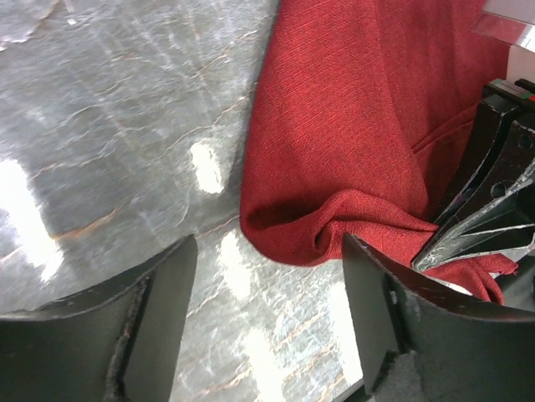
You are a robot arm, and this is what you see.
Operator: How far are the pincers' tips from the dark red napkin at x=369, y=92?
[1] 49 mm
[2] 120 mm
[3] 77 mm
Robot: 2
